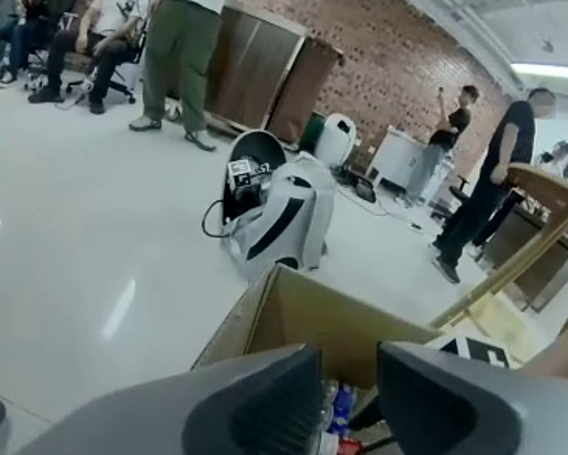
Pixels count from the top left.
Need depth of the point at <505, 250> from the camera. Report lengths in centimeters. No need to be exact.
Roughly 159cm from the viewpoint.
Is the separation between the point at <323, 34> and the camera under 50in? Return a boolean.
False
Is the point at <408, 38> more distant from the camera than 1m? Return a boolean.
True
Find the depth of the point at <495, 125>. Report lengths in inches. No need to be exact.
Estimated at 108in.
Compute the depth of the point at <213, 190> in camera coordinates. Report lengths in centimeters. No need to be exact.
The depth is 126cm.
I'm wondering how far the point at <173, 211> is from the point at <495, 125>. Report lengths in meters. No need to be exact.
4.68m
